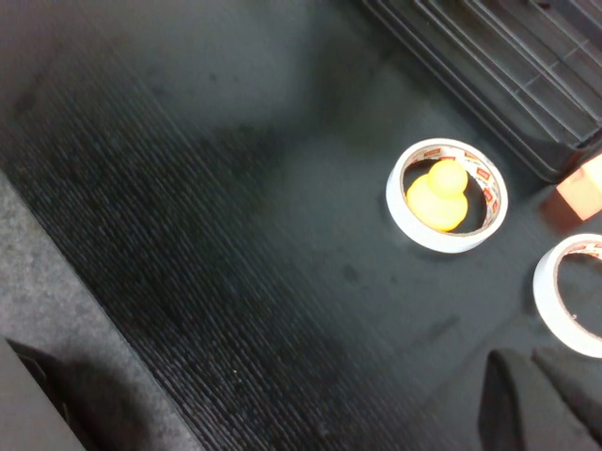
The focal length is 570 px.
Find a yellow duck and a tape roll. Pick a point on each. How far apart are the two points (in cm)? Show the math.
Yellow duck: pixel (435, 197), depth ≈ 43.3 cm
Tape roll: pixel (477, 164), depth ≈ 45.9 cm
Gap in the image plane ≈ 4.8 cm
Depth gap = 45.9 − 43.3 = 2.6 cm
Straight-line distance = √(gap in the image plane² + depth gap²) = √(4.8² + 2.6²) = 5.5 cm
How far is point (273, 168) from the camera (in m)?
0.451
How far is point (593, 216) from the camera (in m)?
0.477
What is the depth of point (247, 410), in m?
0.375
